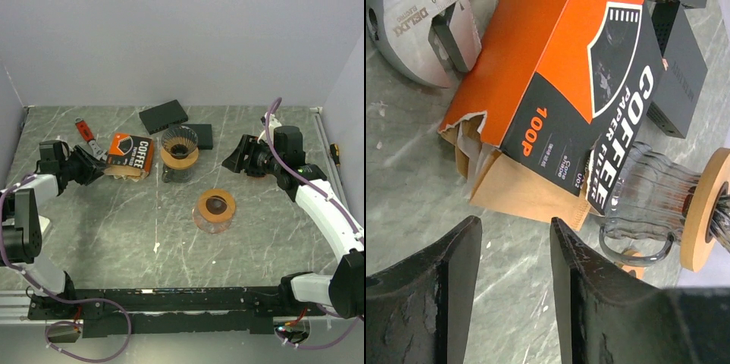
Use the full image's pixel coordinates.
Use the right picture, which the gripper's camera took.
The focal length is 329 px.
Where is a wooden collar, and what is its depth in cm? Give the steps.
Position in the image: (709, 209)
Edge pixels: (686, 268), (728, 148)
Span in pixels = √((728 − 686)² + (268 − 148)²) = 127 px
Actual span ≈ 11.1 cm
Distance from the camera = focal length × actual span ÷ span in pixels = 329 × 11.1 ÷ 127 = 28.8 cm
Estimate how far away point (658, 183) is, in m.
0.31
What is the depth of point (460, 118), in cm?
16.6
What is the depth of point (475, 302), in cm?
24.6
